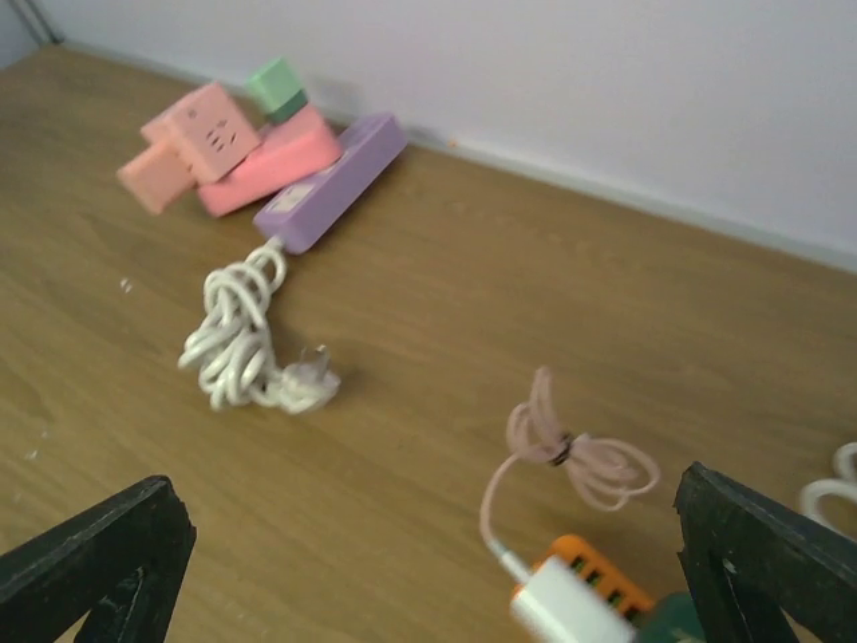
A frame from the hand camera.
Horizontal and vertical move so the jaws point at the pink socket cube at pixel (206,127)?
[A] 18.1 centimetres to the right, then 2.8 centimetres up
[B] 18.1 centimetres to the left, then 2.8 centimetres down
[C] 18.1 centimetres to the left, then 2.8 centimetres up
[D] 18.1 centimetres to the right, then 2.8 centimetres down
[C]
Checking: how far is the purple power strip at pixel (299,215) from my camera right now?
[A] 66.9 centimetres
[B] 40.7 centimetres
[B]
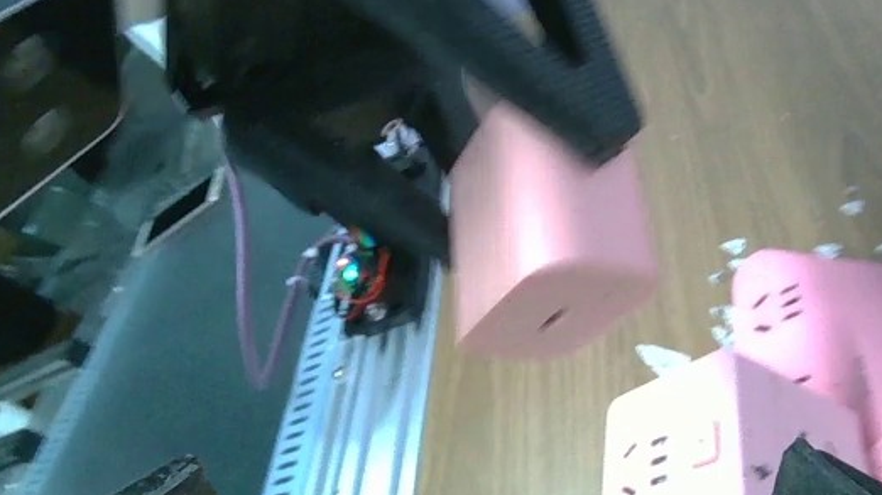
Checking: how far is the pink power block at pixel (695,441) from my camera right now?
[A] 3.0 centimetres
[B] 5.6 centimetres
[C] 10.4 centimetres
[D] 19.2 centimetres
[D]
